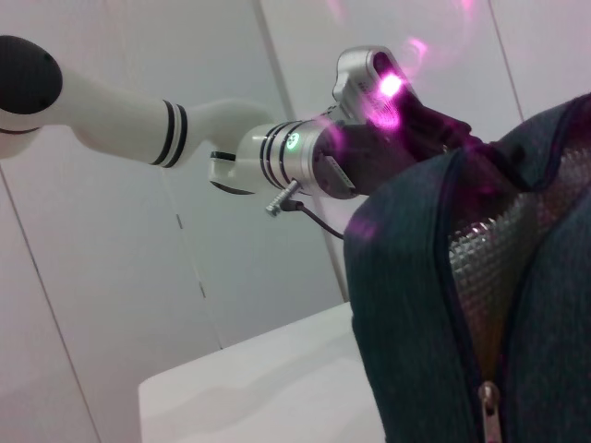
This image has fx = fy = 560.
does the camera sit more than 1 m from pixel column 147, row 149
no

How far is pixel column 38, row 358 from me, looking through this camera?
1.35 m

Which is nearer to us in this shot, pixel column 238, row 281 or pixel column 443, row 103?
pixel column 443, row 103

